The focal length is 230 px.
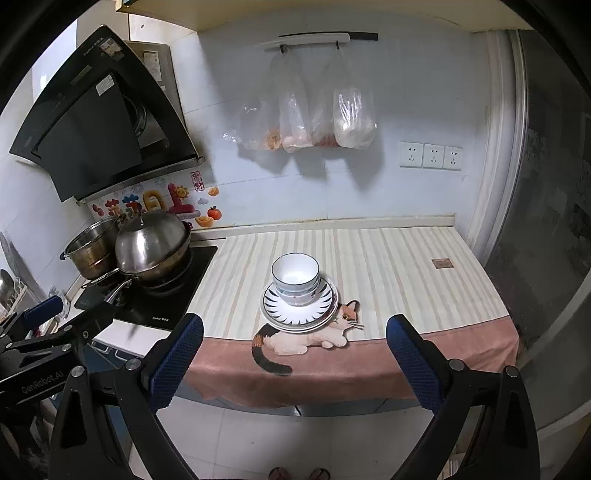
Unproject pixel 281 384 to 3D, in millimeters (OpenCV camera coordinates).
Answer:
(-29, 310, 464)

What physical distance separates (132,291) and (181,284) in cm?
24.3

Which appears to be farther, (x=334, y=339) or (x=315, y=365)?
(x=334, y=339)

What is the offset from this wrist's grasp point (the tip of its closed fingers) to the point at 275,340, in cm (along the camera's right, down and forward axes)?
(-4.7, 18.2, 39.8)

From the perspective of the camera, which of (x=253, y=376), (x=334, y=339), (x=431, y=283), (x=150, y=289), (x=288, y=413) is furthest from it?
(x=288, y=413)

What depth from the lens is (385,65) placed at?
1.554 feet

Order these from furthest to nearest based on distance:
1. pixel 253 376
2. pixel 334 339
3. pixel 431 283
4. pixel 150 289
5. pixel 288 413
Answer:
pixel 288 413 > pixel 150 289 > pixel 431 283 > pixel 334 339 > pixel 253 376

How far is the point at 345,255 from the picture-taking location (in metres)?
0.74

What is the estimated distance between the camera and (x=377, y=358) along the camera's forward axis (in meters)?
0.45

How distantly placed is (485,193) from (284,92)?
733 mm

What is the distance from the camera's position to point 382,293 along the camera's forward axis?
59.8cm

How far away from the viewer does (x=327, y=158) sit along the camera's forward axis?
700 millimetres

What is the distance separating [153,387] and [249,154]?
29.60 inches

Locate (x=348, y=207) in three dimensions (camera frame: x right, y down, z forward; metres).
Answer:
(0.198, -0.157, 0.808)

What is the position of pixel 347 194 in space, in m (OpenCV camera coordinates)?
(0.186, -0.199, 0.774)

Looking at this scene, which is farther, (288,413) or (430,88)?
(288,413)

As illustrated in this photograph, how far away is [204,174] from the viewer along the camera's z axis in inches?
29.94

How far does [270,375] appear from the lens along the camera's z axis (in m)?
0.46

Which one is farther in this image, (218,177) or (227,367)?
(218,177)

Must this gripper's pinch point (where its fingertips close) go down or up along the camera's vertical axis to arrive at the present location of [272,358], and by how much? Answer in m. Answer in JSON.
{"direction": "down", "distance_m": 0.213}

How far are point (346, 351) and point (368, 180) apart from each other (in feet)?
1.81

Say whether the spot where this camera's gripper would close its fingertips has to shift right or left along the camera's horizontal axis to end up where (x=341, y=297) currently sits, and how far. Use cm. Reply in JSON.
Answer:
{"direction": "right", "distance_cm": 12.8}

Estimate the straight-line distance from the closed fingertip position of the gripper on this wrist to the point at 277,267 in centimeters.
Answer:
43.6

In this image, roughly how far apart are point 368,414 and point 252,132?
4.332 ft

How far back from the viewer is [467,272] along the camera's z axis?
0.59 meters

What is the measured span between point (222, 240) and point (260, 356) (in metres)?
0.55

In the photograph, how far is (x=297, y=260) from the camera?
1.919 feet
